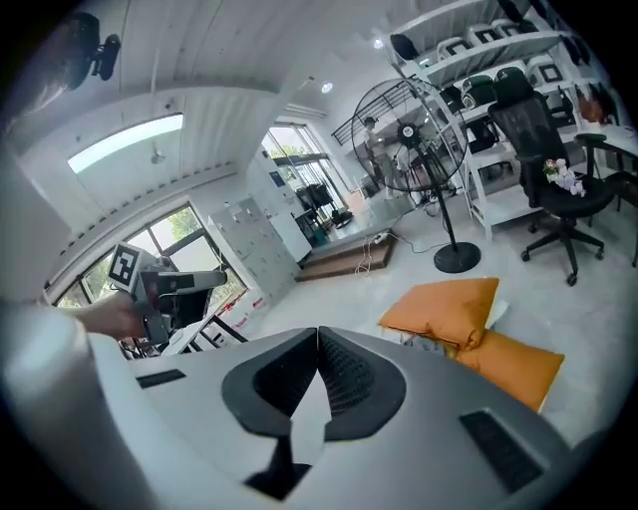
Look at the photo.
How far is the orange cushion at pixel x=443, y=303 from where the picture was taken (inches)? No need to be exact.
approx. 21 inches
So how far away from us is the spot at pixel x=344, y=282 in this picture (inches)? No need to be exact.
approx. 76 inches
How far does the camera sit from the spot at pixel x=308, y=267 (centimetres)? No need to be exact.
approx. 301 centimetres
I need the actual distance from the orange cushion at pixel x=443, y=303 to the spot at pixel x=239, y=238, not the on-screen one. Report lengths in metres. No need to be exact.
approx. 2.71 metres
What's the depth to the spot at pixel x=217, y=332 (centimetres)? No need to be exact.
approx. 201 centimetres
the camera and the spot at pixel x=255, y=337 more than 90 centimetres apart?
yes
